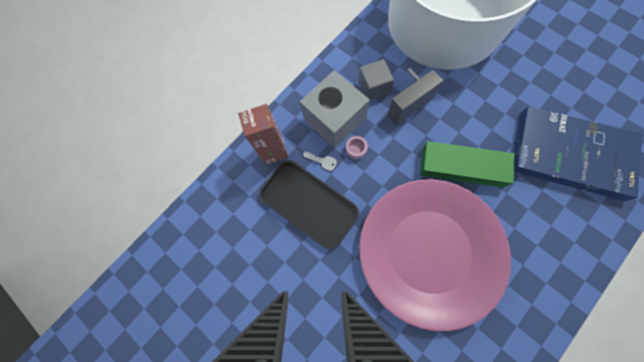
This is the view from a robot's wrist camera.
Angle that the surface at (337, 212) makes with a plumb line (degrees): 90
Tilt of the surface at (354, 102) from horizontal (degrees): 0
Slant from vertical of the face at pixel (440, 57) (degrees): 4
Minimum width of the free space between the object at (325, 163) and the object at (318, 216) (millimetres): 17
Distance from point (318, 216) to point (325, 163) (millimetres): 81
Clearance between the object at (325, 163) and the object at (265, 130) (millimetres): 23
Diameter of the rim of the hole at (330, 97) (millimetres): 35
